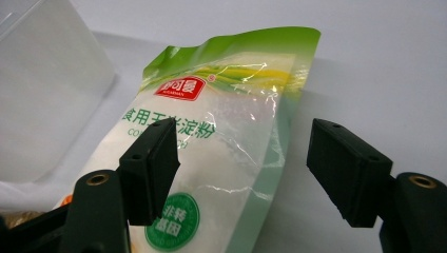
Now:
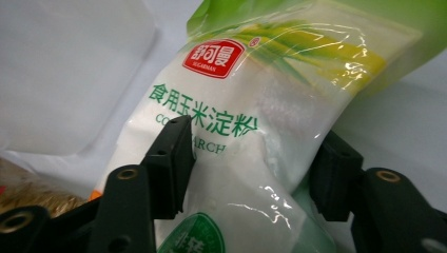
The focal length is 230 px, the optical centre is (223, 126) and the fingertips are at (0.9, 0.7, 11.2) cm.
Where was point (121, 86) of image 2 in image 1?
[83, 120]
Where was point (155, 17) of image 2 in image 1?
[114, 65]
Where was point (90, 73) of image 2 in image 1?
[57, 108]
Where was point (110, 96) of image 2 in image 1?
[72, 128]
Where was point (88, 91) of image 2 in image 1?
[53, 123]
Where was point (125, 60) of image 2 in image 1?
[87, 99]
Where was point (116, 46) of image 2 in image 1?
[82, 87]
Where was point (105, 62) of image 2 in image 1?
[71, 99]
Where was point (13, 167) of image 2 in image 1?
out of view
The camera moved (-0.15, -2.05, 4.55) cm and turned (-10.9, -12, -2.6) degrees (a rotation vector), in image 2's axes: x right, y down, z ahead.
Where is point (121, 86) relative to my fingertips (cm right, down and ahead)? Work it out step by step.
Match in image 1: (83, 120)
Lens distortion: small
Without the rotation = (83, 120) rotated by (10.9, 12, 2.6) degrees = (141, 73)
Shift in x = 141 − 121 = 20 px
Pixels from centre = 141 − 223 = -82 px
Depth = (focal length × move right − pixels from centre × move ahead) ÷ shift = (230 × (-0.15) − (-82) × 4.55) ÷ 20 = (-34.5 − (-373.1)) ÷ 20 = 338.6 ÷ 20 = 16.9 cm
Right of the camera = (x − centre x) × depth ÷ focal length = (121 − 223) × 16.9 ÷ 230 = -7.5 cm
Down from the camera = (y − centre y) × depth ÷ focal length = (86 − 126) × 16.9 ÷ 230 = -2.9 cm
From the fingertips = (right, down, depth) − fingertips = (-7.5, -2.9, 16.9) − (0.9, 0.7, 11.2) = (-8.4, -3.6, 5.7) cm
Between the fingers? no
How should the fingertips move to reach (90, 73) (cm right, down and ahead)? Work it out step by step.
Match in image 1: (57, 108)
Lens distortion: small
Without the rotation = (57, 108) rotated by (10.9, 12, 2.6) degrees = (119, 61)
Shift in x = 119 − 90 = 29 px
Pixels from centre = 119 − 223 = -104 px
Depth = (focal length × move right − pixels from centre × move ahead) ÷ shift = (230 × (-0.15) − (-104) × 4.55) ÷ 29 = (-34.5 − (-473.2)) ÷ 29 = 438.7 ÷ 29 = 15.1 cm
Right of the camera = (x − centre x) × depth ÷ focal length = (90 − 223) × 15.1 ÷ 230 = -8.7 cm
Down from the camera = (y − centre y) × depth ÷ focal length = (73 − 126) × 15.1 ÷ 230 = -3.5 cm
From the fingertips = (right, down, depth) − fingertips = (-8.7, -3.5, 15.1) − (0.9, 0.7, 11.2) = (-9.6, -4.2, 3.9) cm
Between the fingers? no
